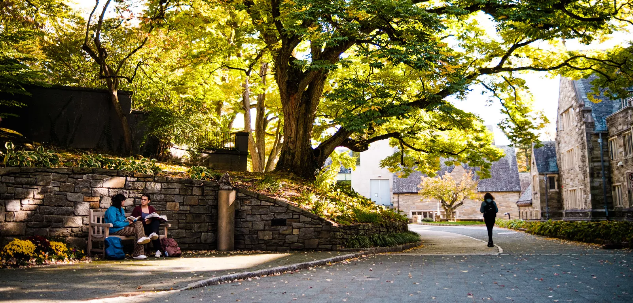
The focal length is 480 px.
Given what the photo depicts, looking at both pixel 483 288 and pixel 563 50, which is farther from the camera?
pixel 563 50

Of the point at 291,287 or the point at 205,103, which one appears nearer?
the point at 291,287

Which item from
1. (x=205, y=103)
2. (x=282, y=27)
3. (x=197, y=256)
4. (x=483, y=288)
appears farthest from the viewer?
(x=205, y=103)

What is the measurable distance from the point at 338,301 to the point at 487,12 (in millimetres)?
11551

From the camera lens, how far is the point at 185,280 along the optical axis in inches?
260

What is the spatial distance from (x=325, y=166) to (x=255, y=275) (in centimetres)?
1022

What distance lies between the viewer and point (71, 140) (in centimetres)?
1576

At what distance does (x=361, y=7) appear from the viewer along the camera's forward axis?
11250 mm

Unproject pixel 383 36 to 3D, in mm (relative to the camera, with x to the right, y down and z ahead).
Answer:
(1867, -3219, 13445)

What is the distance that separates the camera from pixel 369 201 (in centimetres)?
1708

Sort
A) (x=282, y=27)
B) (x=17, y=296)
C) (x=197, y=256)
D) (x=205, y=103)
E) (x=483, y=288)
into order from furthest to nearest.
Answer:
(x=205, y=103) > (x=282, y=27) > (x=197, y=256) > (x=483, y=288) > (x=17, y=296)

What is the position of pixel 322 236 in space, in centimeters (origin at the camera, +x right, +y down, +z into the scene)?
(14, 207, 1169)

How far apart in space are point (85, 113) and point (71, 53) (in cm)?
360

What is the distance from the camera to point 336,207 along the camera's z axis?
13.2 meters

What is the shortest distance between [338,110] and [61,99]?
915 centimetres

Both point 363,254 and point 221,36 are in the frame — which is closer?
point 363,254

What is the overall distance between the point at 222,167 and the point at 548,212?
24.7 meters

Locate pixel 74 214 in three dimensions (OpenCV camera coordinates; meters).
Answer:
(-5.01, 1.31, 9.93)

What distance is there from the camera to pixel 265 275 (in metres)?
7.70

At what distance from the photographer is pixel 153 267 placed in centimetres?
788

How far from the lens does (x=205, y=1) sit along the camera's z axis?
15.8m

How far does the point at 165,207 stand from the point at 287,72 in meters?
6.11

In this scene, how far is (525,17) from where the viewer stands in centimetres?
1187
